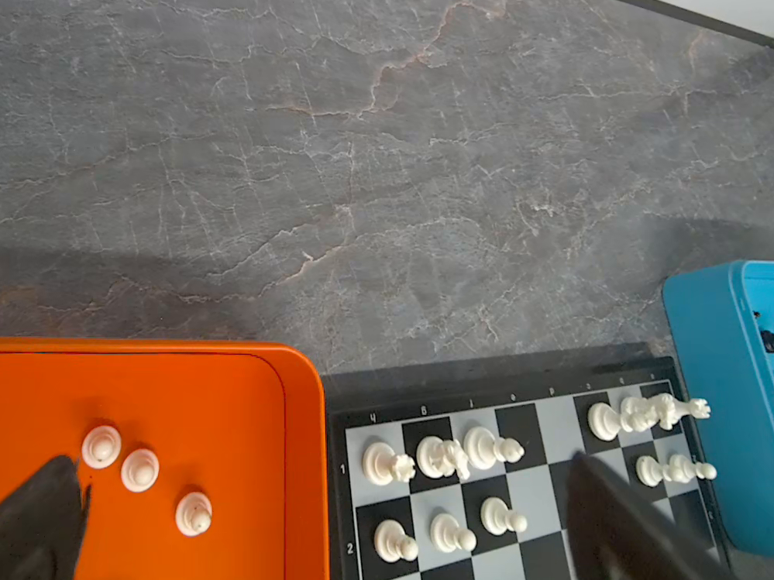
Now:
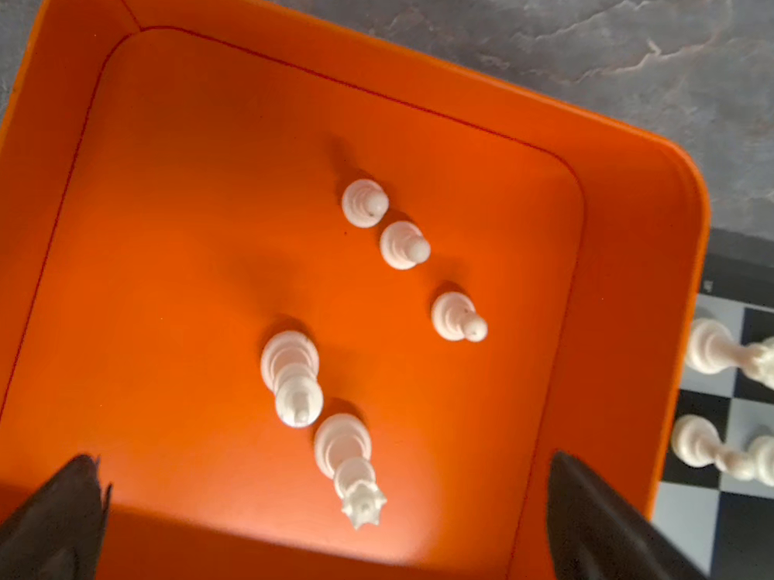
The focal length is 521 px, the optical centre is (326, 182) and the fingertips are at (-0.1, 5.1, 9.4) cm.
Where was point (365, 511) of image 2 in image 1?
out of view
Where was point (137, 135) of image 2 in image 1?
out of view
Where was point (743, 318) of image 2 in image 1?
[402, 432]
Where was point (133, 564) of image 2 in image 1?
out of view
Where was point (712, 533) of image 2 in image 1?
out of view
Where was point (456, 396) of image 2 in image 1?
out of view
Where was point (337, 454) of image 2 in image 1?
out of view
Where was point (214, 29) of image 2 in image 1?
out of view
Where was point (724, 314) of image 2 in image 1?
[389, 434]
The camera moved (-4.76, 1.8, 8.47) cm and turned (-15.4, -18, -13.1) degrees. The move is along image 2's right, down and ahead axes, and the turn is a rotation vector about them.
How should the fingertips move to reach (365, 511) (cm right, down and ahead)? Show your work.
Match in image 1: out of view, so can't triangulate
Estimated depth ≈ 14.2 cm
Right of the camera ≈ 1.0 cm
Down from the camera ≈ 8.4 cm
Offset = (right, down, depth) − fingertips = (1.0, 8.4, 14.2) − (-0.1, 5.1, 9.4) = (1.1, 3.3, 4.8) cm
Between the fingers? no
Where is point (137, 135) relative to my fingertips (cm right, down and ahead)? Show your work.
Match in image 1: out of view, so can't triangulate
Estimated depth ≈ 17.6 cm
Right of the camera = (x − centre x) × depth / focal length = (137 − 326) × 17.6 / 521 = -6.4 cm
Down from the camera = (y − centre y) × depth / focal length = (135 − 182) × 17.6 / 521 = -1.6 cm
Offset = (right, down, depth) − fingertips = (-6.4, -1.6, 17.6) − (-0.1, 5.1, 9.4) = (-6.3, -6.7, 8.2) cm
Between the fingers? no
